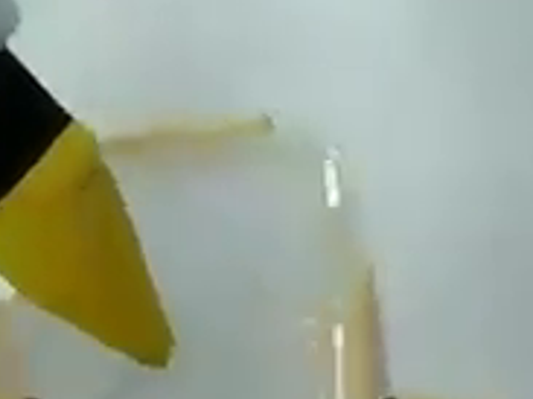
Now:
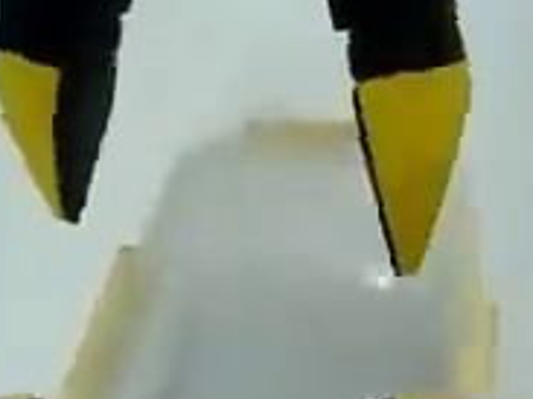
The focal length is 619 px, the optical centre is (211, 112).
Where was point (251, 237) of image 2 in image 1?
[164, 258]
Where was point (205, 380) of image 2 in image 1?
out of view
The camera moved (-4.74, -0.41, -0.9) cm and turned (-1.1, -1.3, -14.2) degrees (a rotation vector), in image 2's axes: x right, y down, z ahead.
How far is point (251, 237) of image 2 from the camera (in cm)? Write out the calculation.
In image 1: (164, 258)
Lens distortion: small
With the camera's turn undone = (164, 258) rotated by (1.1, 1.3, 14.2) degrees = (145, 231)
Parallax in x = 145 - 251 = -106 px
Pixels from centre = 145 - 211 = -66 px
Depth = (focal length · move right - pixels from centre · move ahead) / parallax = (619 · (-4.74) - (-66) · (-0.9)) / (-106) = (-2934.06 - 59.4) / (-106) = -2993.46 / (-106) = 28.2 cm
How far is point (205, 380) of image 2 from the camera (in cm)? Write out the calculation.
In image 1: out of view, so can't triangulate
Estimated depth ≈ 23.0 cm
